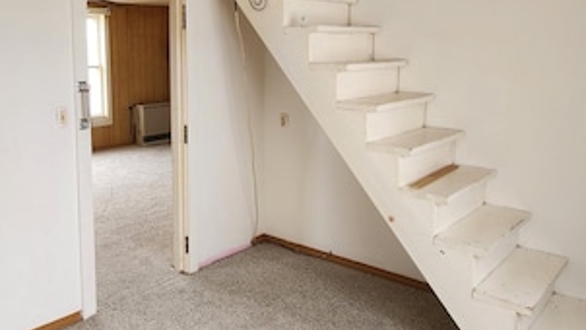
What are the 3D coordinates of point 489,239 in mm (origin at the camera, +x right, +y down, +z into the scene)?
(869, 328, 2604)

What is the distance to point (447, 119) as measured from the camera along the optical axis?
320 centimetres

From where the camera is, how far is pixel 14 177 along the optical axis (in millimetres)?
2323

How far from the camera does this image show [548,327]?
2.66 meters

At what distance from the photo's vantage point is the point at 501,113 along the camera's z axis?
3.02m

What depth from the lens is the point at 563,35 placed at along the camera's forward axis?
9.08 feet

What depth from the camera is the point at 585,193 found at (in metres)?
2.86

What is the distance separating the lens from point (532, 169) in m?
2.99

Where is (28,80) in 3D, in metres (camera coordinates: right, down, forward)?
(-1.29, -0.41, 2.31)

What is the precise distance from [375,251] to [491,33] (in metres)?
1.53

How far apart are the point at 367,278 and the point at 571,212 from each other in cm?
123

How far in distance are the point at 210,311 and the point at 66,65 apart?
5.18ft

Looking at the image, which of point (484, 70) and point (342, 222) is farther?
point (342, 222)

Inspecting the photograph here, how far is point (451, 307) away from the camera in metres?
2.60

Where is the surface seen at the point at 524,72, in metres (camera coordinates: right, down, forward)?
(1.17, -0.50, 2.91)

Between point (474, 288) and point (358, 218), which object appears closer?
point (474, 288)

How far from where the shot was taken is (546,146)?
9.59 feet

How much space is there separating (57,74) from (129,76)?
5.44 meters

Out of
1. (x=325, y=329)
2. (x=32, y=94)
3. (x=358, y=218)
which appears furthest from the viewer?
(x=358, y=218)

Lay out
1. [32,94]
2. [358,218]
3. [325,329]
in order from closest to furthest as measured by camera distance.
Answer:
[32,94] < [325,329] < [358,218]

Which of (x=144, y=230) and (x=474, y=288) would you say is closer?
(x=474, y=288)

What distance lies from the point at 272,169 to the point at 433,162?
1334 millimetres

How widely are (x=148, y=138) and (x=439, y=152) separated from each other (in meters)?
5.73
